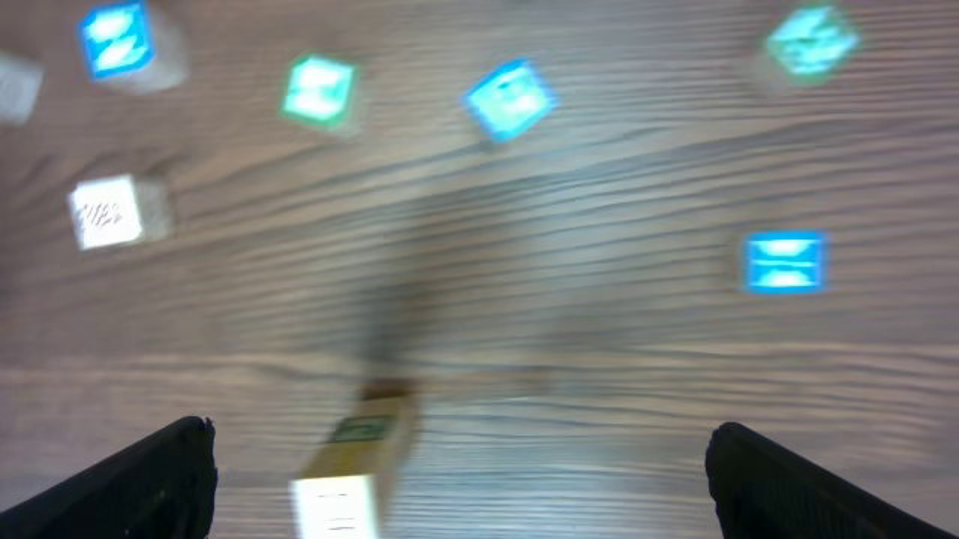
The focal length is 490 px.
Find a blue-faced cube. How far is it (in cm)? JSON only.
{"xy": [511, 99], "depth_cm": 23.2}
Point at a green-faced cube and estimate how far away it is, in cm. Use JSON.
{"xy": [321, 89], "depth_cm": 23.6}
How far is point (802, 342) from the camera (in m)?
0.266
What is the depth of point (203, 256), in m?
0.277
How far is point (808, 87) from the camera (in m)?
0.254
